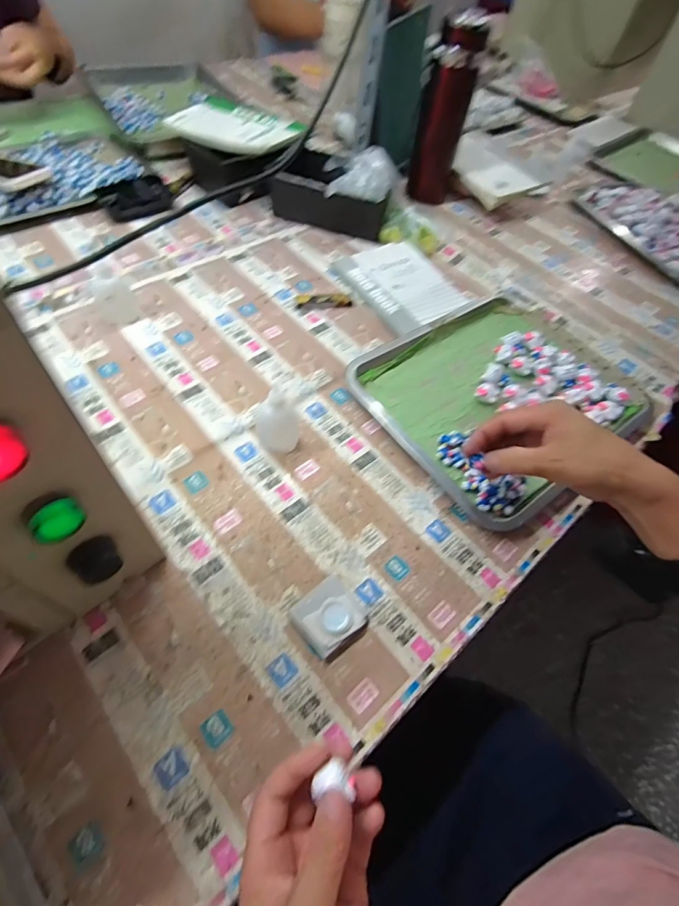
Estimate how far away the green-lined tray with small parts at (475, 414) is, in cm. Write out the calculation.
Endpoints: (387, 343), (545, 507)
Actual size: about 27.0 cm
Size in pixels = sqrt((545 - 387)^2 + (507 - 343)^2) = 228 px
Focal length: about 430 px
Depth = focal length * actual size / size in pixels = 430 * 27.0 / 228 = 50.9 cm
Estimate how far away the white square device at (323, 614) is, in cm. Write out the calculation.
Endpoints: (304, 640), (355, 596)
Actual size: about 5.7 cm
Size in pixels = sqrt((355 - 304)^2 + (640 - 596)^2) = 67 px
Depth = focal length * actual size / size in pixels = 430 * 5.7 / 67 = 36.6 cm
